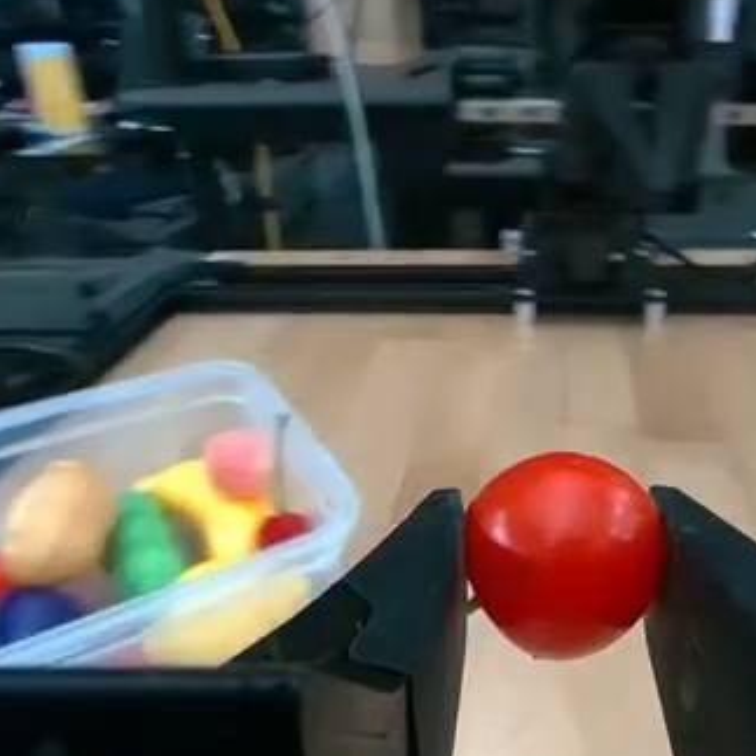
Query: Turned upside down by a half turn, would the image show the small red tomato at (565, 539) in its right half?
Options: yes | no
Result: no
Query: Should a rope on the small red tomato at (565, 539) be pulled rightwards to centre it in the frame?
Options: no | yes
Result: no
